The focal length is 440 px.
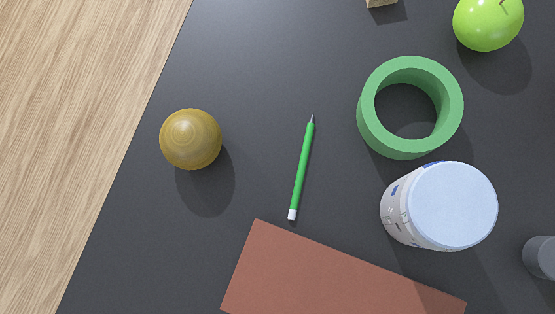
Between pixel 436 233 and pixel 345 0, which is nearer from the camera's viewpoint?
pixel 436 233

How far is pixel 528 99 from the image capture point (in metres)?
0.483

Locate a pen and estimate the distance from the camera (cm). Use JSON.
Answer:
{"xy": [301, 169], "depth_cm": 48.1}

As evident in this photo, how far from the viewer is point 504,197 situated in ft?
1.537

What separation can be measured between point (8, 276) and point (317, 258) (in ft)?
3.503

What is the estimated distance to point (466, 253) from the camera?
462 mm

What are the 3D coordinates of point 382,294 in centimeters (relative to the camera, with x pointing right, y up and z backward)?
(10.3, -13.4, -42.5)

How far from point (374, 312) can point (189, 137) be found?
0.822ft

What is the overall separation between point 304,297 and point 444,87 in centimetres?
25.6

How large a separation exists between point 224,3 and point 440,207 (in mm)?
350

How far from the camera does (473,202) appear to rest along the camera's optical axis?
34.2 centimetres

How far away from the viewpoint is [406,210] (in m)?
0.355

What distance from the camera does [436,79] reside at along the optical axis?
1.479 feet

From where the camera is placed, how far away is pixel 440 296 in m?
0.421

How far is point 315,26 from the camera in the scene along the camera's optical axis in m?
0.516

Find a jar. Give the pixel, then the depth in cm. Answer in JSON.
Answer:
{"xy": [440, 207], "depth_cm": 34.4}

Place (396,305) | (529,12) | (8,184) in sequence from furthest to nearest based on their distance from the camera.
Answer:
(8,184)
(529,12)
(396,305)

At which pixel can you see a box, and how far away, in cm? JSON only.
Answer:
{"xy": [321, 281], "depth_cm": 43.1}

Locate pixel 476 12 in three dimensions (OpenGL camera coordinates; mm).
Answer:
(203, 148, -443)

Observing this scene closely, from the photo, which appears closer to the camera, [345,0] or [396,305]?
[396,305]
